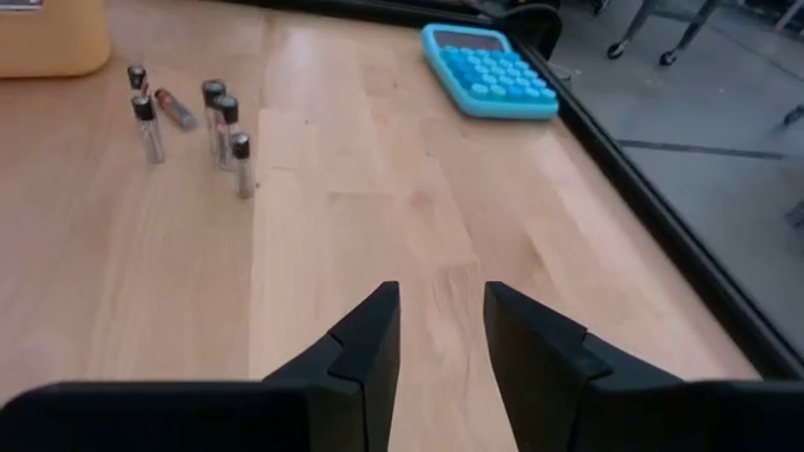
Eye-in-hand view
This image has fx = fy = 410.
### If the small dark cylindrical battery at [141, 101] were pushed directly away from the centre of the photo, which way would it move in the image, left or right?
left

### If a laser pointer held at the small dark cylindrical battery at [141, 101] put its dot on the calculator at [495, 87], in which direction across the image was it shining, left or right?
right

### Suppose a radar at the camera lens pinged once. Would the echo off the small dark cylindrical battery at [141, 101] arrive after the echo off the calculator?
no

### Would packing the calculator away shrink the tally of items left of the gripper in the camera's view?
no

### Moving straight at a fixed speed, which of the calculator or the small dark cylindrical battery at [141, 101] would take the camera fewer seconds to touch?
the small dark cylindrical battery

